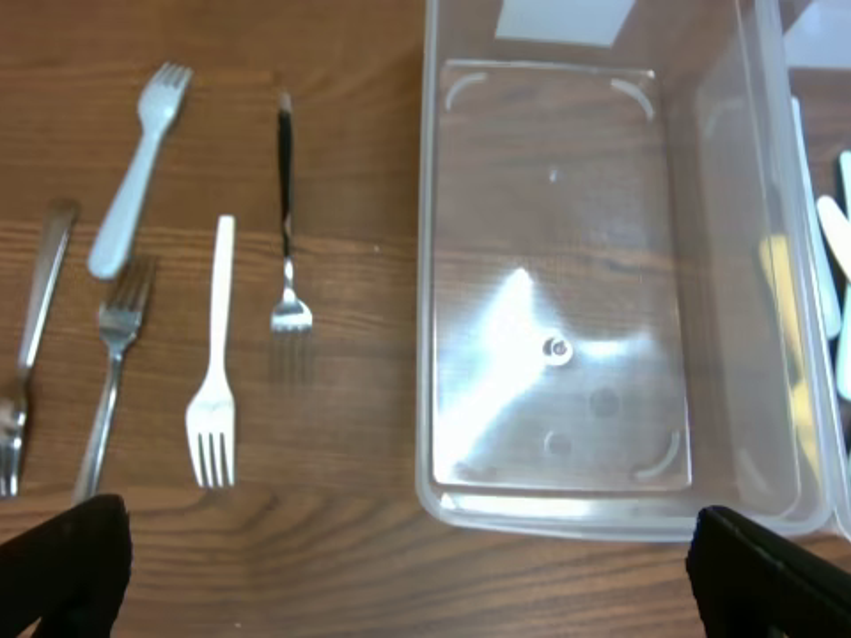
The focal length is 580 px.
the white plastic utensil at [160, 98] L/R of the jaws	left
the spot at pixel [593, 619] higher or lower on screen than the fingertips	lower
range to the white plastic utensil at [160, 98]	38.3 cm
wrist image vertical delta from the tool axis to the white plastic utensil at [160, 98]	3.7 cm up
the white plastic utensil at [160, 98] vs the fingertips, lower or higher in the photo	higher
